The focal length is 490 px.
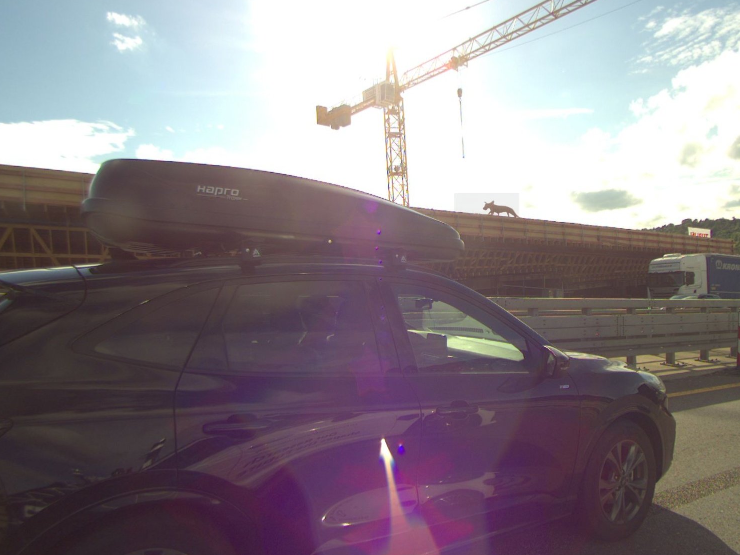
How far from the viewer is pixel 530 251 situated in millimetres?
33573

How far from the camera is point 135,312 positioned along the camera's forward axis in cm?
183

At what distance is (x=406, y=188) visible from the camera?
5946cm

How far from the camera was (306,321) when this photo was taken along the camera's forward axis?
2263 mm

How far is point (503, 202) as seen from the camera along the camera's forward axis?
29.7 m

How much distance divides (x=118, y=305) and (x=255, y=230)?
758mm

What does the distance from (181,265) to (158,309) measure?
26 cm

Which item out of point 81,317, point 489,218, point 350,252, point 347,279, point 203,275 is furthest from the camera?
point 489,218

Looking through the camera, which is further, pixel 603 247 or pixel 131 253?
pixel 603 247

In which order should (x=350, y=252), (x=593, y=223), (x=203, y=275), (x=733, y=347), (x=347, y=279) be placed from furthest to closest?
(x=593, y=223) > (x=733, y=347) > (x=350, y=252) > (x=347, y=279) > (x=203, y=275)

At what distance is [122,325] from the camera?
5.78ft

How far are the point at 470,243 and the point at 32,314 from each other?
3016cm

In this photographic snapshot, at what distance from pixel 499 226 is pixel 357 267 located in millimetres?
28336

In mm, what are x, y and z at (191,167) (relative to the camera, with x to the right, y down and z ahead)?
(-795, -468, 2225)

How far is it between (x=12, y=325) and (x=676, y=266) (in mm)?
34759

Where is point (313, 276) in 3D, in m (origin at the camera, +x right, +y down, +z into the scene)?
(-0.25, 0.00, 2.23)

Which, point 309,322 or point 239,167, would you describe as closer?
point 309,322

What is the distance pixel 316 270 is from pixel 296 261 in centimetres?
12

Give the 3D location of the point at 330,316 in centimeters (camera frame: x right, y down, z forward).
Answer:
(-18, 17, 220)

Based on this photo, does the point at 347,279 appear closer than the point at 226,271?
No

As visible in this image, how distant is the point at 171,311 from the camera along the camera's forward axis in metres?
2.20

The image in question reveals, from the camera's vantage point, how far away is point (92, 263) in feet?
6.06

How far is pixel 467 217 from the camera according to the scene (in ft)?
92.3
